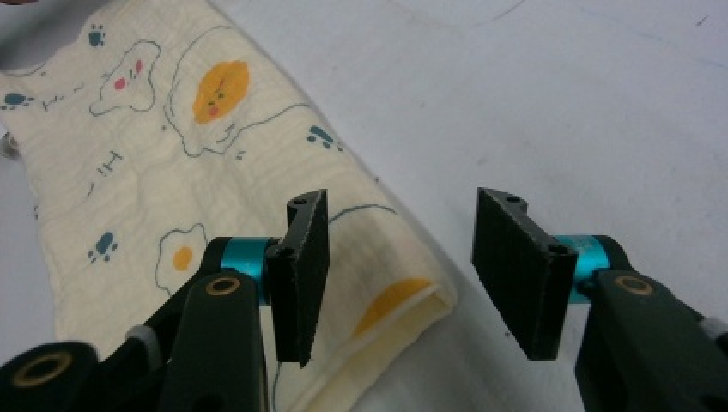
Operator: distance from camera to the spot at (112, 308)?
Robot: about 0.157 metres
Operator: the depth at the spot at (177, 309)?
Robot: about 0.066 metres
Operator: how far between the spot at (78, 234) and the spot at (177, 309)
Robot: about 0.162 metres
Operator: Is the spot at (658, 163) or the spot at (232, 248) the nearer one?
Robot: the spot at (232, 248)
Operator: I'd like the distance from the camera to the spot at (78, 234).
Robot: about 0.185 metres
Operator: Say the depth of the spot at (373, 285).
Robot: about 0.102 metres
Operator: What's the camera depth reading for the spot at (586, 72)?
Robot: about 0.130 metres
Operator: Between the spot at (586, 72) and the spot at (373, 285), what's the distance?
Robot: about 0.106 metres
